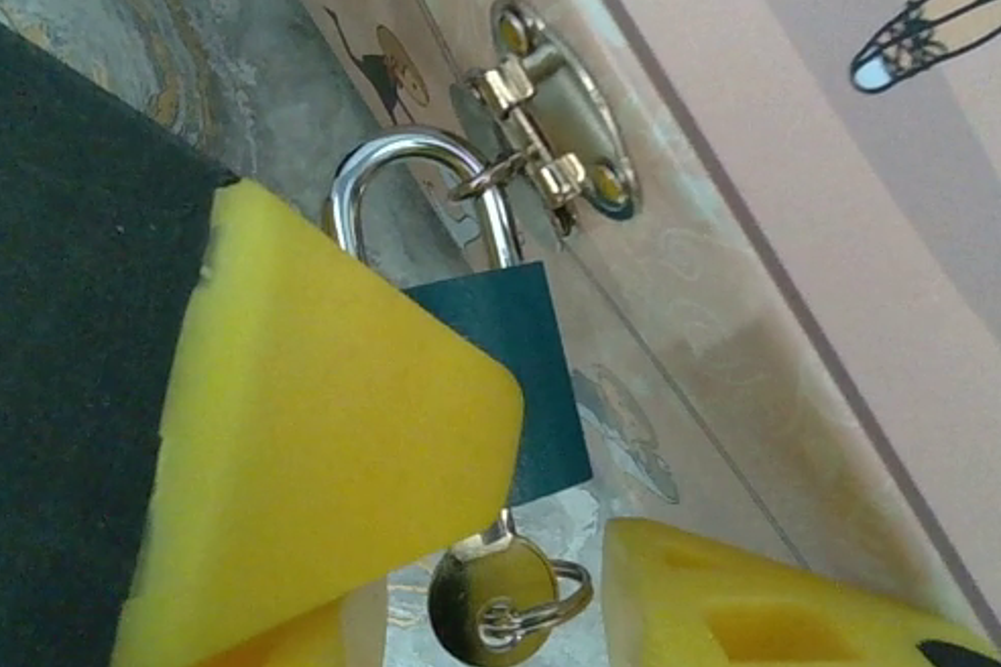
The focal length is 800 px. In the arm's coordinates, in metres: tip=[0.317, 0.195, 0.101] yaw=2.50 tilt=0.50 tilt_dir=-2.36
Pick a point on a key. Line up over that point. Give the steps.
Key: at (489, 596)
Spot straight below the gripper: (495, 561)
Error right in the picture ≈ -0.002 m
Error up in the picture ≈ -0.003 m
Picture right, in the arm's axes = (cos(yaw), sin(yaw)) = (cos(2.50), sin(2.50)) = (-0.801, 0.598)
Picture up, in the arm's axes = (-sin(yaw), cos(yaw)) = (-0.598, -0.801)
Move = error right * picture right + error up * picture up = -0.002 * (-0.801, 0.598) + (-0.003) * (-0.598, -0.801) = (0.003, 0.001) m
Target = tip + move = (0.317, 0.195) + (0.003, 0.001) = (0.320, 0.196) m
Length of the move = sqrt(0.003^2 + 0.001^2) = 0.003 m
Already lined up (within 0.02 m)? 0.003 < 0.02, so yes
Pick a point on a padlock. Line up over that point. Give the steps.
Padlock: at (527, 375)
Spot straight below the gripper: (495, 561)
Error right in the picture ≈ 0.003 m
Error up in the picture ≈ 0.022 m
Picture right, in the arm's axes = (cos(yaw), sin(yaw)) = (cos(2.50), sin(2.50)) = (-0.801, 0.598)
Picture up, in the arm's axes = (-sin(yaw), cos(yaw)) = (-0.598, -0.801)
Move = error right * picture right + error up * picture up = 0.003 * (-0.801, 0.598) + 0.022 * (-0.598, -0.801) = (-0.016, -0.016) m
Target = tip + move = (0.317, 0.195) + (-0.016, -0.016) = (0.301, 0.179) m
Length of the move = sqrt((-0.016)^2 + (-0.016)^2) = 0.023 m
Already lined up (within 0.02 m)? 0.023 >= 0.02, so no
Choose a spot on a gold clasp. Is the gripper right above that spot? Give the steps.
Gold clasp: at (550, 139)
Spot straight below the gripper: (495, 561)
Error right in the picture ≈ 0.005 m
Error up in the picture ≈ 0.048 m
Picture right, in the arm's axes = (cos(yaw), sin(yaw)) = (cos(2.50), sin(2.50)) = (-0.801, 0.598)
Picture up, in the arm's axes = (-sin(yaw), cos(yaw)) = (-0.598, -0.801)
Move = error right * picture right + error up * picture up = 0.005 * (-0.801, 0.598) + 0.048 * (-0.598, -0.801) = (-0.033, -0.035) m
Target = tip + move = (0.317, 0.195) + (-0.033, -0.035) = (0.284, 0.160) m
Length of the move = sqrt((-0.033)^2 + (-0.035)^2) = 0.048 m
Lined up (within 0.02 m)? 0.048 >= 0.02, so no
